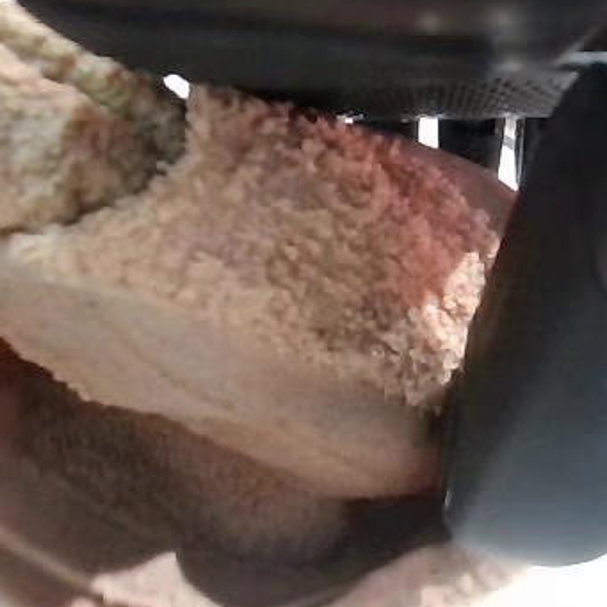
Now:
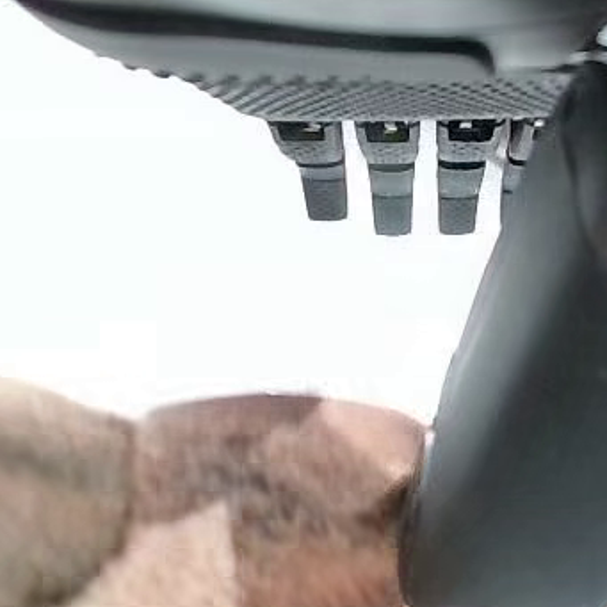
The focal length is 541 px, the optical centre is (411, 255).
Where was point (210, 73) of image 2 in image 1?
on the gripper
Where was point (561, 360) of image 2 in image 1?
on the gripper
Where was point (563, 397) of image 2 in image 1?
on the gripper
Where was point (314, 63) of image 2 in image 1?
on the gripper
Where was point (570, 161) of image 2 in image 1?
on the gripper
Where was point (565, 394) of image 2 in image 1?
on the gripper
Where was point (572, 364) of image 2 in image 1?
on the gripper
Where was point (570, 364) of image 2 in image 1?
on the gripper
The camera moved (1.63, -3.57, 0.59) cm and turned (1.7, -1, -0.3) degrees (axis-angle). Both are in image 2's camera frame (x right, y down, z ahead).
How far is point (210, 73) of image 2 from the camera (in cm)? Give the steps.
In image 1: it moves with the camera, so can't triangulate
Estimated depth ~ 6.6 cm
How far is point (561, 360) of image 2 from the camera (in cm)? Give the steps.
In image 1: it moves with the camera, so can't triangulate
Estimated depth ~ 6.8 cm
